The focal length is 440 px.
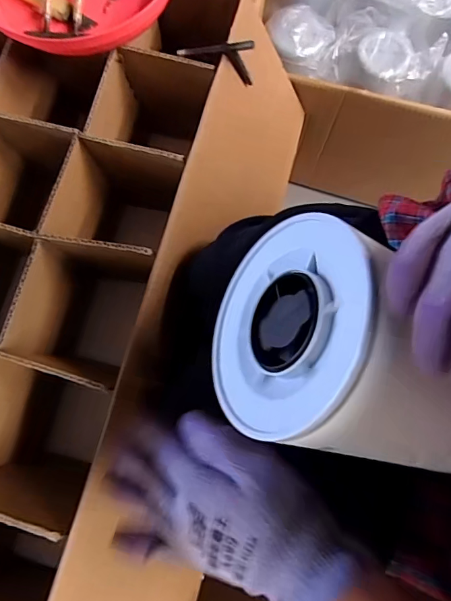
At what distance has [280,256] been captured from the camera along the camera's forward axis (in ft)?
0.91

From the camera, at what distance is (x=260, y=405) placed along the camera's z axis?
0.25 metres

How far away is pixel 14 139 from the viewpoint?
505mm

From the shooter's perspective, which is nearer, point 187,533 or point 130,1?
point 187,533

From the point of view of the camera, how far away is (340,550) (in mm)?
260

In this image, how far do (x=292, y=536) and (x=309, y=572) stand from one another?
0.79 inches

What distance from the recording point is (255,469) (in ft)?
0.88

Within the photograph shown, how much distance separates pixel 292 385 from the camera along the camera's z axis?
0.24 metres

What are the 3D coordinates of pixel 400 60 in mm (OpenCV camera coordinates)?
(269, -369, 629)

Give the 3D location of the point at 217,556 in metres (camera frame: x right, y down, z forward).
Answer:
(-0.005, 0.146, 0.271)

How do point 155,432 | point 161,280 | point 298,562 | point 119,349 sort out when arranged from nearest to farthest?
point 298,562 → point 155,432 → point 161,280 → point 119,349

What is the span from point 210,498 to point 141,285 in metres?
0.38

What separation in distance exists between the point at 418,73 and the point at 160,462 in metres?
0.65

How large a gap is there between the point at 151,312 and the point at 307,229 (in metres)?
0.20

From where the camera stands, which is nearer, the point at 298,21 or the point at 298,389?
the point at 298,389

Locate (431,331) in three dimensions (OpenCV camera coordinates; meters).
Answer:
(0.077, 0.011, 0.165)

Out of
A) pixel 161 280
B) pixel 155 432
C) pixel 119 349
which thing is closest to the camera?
pixel 155 432

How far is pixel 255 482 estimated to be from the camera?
0.26 meters

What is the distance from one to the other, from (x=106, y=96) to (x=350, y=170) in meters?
0.49

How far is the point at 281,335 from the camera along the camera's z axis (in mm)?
253

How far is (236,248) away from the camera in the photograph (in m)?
0.42

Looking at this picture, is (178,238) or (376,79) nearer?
(178,238)

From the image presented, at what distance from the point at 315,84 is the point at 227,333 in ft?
1.58
